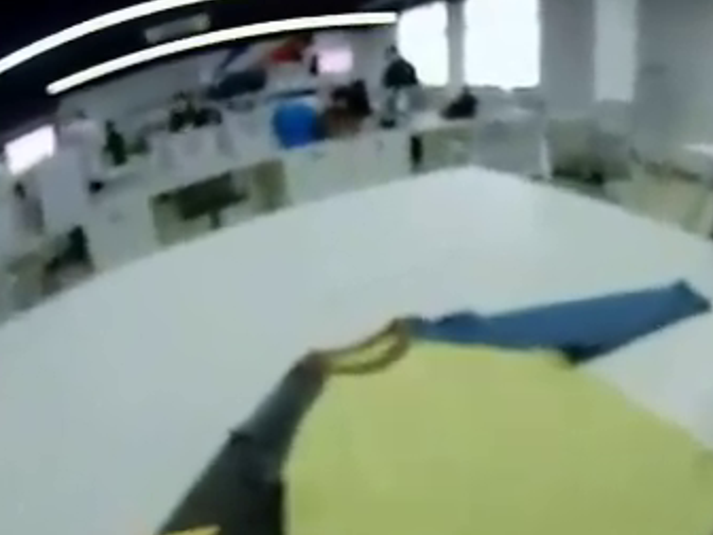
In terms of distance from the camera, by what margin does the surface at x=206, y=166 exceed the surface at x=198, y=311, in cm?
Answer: roughly 167 cm
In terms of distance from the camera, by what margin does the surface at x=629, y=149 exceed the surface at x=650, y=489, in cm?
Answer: roughly 273 cm
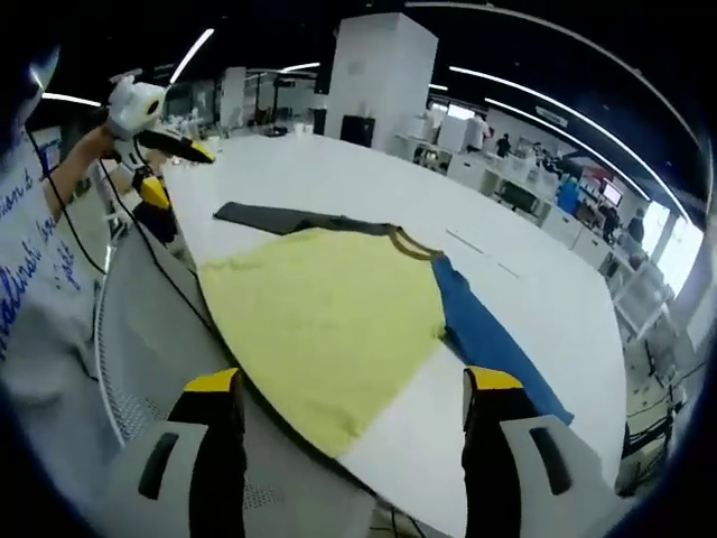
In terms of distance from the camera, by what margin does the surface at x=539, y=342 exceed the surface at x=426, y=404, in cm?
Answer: roughly 9 cm
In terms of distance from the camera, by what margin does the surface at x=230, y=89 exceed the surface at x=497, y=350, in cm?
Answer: roughly 358 cm
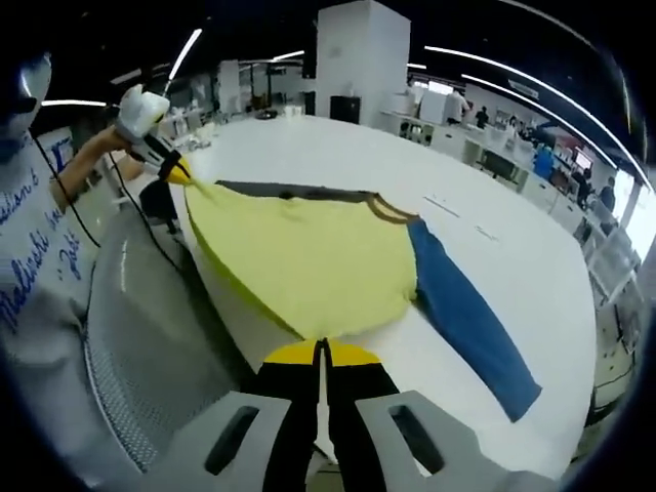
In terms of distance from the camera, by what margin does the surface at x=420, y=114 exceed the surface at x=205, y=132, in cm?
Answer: roughly 101 cm
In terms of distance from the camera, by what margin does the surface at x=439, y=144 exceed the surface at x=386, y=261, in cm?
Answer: roughly 163 cm
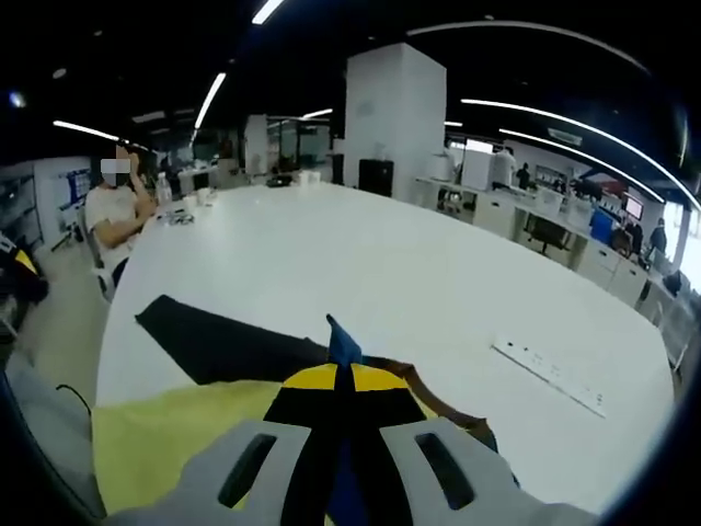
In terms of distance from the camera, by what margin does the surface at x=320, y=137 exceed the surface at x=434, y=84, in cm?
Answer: roughly 313 cm
